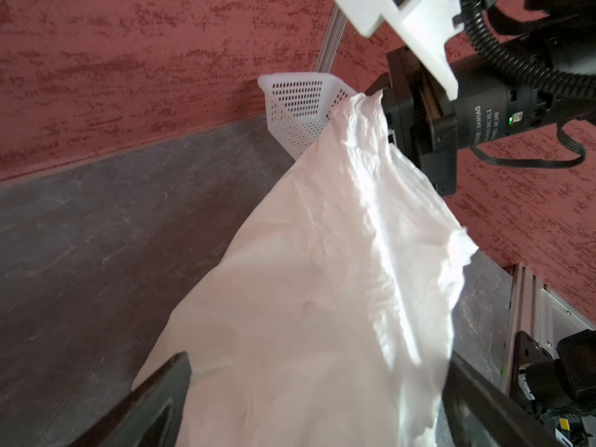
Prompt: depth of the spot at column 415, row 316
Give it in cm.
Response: 8.5

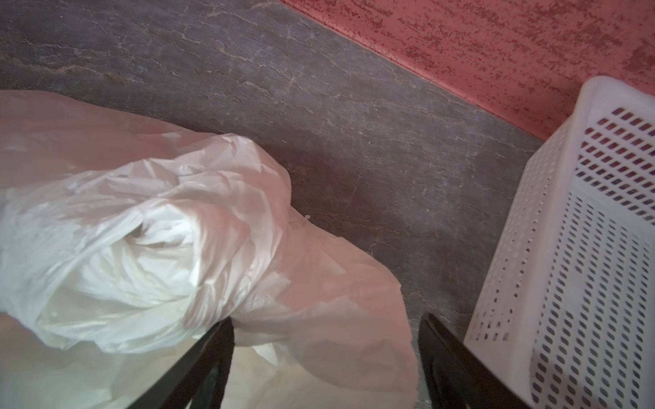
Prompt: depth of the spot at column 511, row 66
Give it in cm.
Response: 32.2

